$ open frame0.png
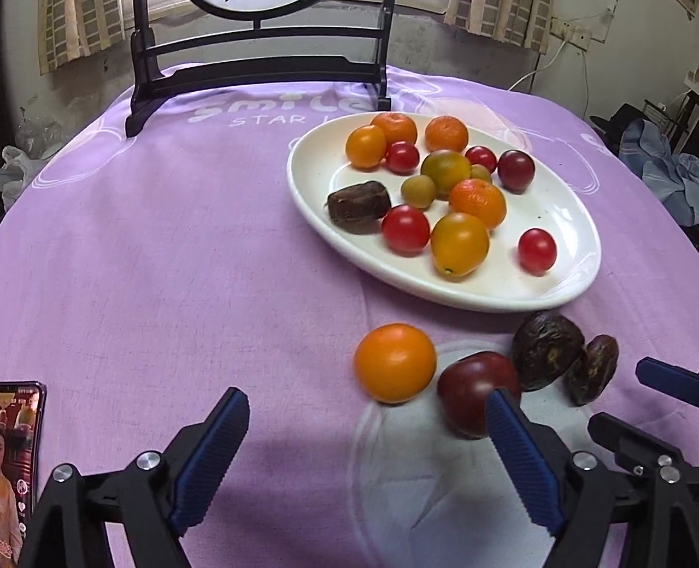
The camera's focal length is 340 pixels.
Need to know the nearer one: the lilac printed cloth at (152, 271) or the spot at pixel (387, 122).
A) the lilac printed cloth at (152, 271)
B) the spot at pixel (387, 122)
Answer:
A) the lilac printed cloth at (152, 271)
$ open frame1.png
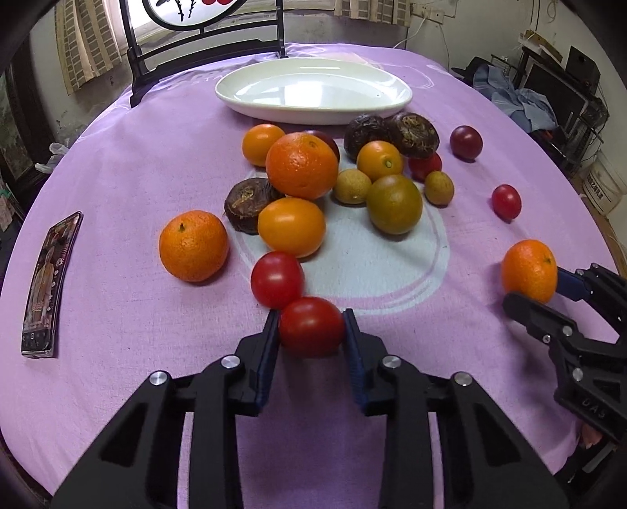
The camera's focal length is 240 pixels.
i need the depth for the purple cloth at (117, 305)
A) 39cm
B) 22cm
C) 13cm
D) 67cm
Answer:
C) 13cm
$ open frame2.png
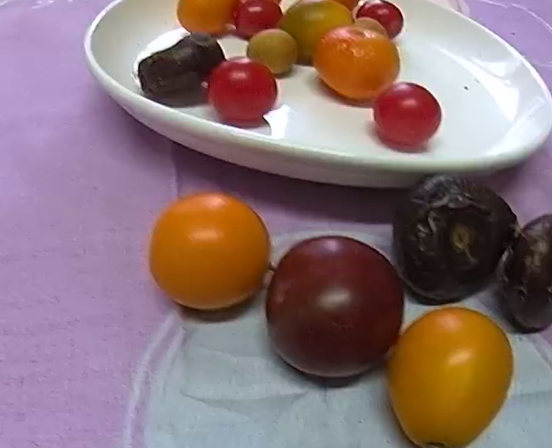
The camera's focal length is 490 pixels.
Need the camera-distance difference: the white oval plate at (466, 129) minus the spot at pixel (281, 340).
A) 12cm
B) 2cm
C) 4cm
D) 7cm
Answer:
A) 12cm
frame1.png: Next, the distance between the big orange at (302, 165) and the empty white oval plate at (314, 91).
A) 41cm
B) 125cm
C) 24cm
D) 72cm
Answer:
C) 24cm
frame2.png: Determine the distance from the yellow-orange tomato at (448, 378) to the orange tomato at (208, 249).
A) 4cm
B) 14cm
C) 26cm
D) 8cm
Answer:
D) 8cm
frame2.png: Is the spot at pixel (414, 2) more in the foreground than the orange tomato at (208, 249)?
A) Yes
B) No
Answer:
B) No
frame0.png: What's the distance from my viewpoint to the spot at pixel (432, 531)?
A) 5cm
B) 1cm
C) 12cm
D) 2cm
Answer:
C) 12cm
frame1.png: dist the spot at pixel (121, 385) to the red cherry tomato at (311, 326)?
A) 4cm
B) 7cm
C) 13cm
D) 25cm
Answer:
C) 13cm
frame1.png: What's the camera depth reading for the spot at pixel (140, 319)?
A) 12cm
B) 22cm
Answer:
A) 12cm
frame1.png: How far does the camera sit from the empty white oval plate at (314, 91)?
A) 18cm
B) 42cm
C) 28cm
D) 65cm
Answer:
C) 28cm
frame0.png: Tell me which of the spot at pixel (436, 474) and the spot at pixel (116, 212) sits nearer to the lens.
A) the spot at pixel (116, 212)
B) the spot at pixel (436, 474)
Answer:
B) the spot at pixel (436, 474)
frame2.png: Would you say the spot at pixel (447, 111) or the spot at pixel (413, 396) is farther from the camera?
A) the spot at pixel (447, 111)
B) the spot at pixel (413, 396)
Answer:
A) the spot at pixel (447, 111)
